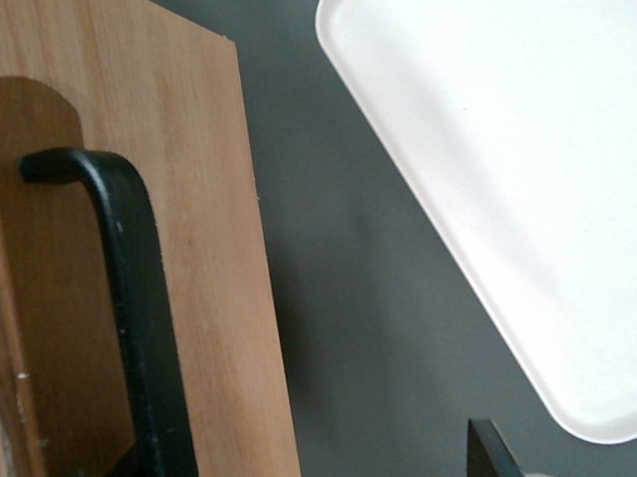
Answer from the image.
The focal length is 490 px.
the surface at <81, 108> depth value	16 cm
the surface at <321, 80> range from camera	40 cm
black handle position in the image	<131, 288>
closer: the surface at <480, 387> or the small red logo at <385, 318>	No small red logo in view
